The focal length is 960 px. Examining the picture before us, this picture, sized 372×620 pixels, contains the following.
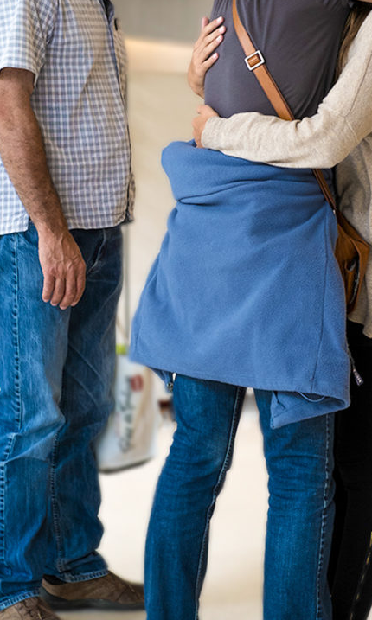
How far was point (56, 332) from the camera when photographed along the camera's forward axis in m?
2.07

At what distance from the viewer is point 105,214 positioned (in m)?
2.15

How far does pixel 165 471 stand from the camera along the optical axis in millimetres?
1828

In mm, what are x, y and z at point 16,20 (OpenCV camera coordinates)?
(-344, -590, 1953)

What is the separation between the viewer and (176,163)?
1768 millimetres

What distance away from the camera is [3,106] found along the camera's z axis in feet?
6.48

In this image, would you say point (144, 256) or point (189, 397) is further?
point (144, 256)

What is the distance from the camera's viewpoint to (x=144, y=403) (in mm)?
3953

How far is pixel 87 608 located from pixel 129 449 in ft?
5.08

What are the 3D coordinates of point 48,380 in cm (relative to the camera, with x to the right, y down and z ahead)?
(-29, 15, 207)

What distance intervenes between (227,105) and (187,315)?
0.38 m

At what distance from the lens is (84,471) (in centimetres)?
234

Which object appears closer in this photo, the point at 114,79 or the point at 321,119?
the point at 321,119

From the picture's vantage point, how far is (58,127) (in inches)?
81.8

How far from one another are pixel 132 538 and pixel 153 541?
1.15 m

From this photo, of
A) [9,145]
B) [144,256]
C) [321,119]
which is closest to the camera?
[321,119]

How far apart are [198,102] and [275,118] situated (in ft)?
12.1

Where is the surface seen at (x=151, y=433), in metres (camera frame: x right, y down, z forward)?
(-0.14, 0.51, 4.00)

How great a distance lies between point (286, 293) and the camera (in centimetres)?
163

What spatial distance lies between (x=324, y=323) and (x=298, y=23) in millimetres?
511

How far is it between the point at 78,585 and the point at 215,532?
73cm

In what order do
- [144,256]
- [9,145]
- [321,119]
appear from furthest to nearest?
[144,256]
[9,145]
[321,119]
